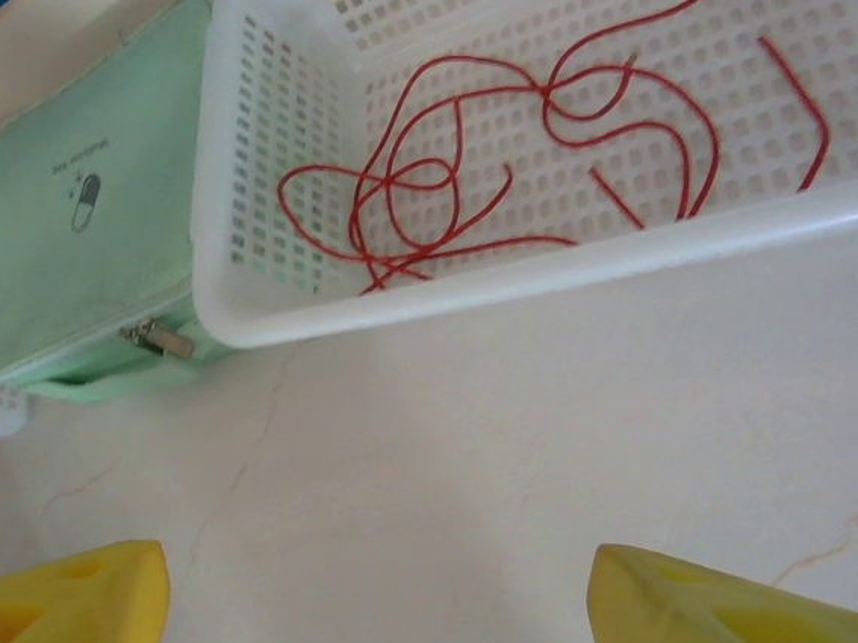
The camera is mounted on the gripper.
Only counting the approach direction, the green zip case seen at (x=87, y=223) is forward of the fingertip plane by 0.310 m.
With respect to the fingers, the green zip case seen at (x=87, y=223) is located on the left.
